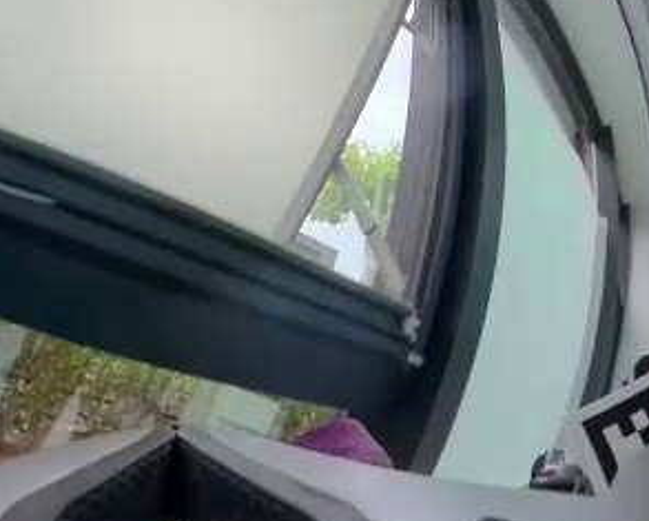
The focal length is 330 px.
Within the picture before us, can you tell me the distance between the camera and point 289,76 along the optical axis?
577 millimetres

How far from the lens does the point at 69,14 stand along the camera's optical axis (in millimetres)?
344

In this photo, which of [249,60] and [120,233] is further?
[249,60]

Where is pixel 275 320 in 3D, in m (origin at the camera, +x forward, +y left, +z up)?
(0.289, 0.040, -0.052)

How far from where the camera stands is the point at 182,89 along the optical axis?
1.586ft

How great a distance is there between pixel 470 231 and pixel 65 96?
2.016 feet

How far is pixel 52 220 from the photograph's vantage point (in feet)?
0.52

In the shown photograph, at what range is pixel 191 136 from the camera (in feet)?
1.69

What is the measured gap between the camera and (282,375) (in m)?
0.31

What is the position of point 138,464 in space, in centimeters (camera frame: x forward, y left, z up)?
(7.0, 4.4, -5.6)

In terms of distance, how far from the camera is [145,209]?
0.668ft

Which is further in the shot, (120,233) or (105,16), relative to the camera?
(105,16)

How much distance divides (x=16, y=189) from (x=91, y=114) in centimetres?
37.2

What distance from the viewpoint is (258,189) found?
61.1 centimetres

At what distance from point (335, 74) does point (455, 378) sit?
0.54 m

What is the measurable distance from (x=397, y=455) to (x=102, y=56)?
27.72 inches

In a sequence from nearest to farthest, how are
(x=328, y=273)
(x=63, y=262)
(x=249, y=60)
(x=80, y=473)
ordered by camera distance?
1. (x=80, y=473)
2. (x=63, y=262)
3. (x=328, y=273)
4. (x=249, y=60)

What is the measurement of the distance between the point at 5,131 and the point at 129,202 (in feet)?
0.33

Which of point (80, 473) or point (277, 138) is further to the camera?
point (277, 138)

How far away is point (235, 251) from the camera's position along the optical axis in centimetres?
25.2

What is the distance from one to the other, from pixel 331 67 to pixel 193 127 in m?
0.29

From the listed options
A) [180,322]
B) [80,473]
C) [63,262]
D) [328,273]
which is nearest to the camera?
[80,473]

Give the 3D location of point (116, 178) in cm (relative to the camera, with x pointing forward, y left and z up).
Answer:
(19.1, 13.5, 5.8)
